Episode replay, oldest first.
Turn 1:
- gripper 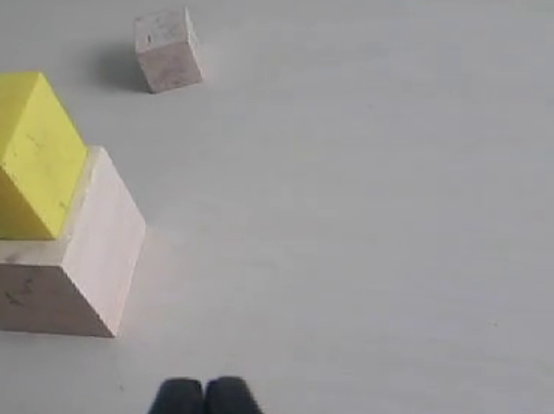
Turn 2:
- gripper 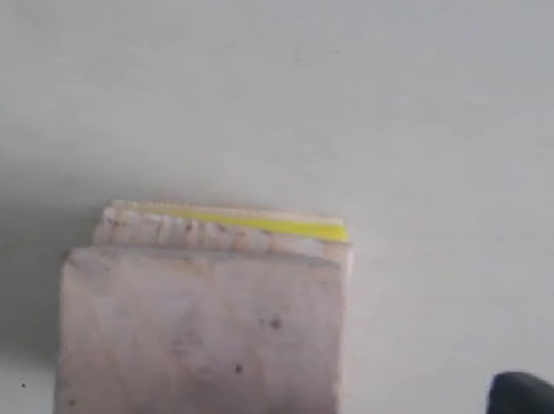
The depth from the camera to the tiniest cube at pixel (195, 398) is 101mm.
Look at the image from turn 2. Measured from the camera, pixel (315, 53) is 337mm away.
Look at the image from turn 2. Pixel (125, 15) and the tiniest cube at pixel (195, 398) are 267mm apart.
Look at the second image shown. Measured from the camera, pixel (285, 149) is 335mm away.
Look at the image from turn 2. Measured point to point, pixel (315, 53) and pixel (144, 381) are 256mm apart.
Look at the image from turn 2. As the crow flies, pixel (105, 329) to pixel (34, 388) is 250mm.
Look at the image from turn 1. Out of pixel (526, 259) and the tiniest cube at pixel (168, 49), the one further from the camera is the tiniest cube at pixel (168, 49).
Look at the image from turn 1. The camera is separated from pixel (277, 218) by 452mm.
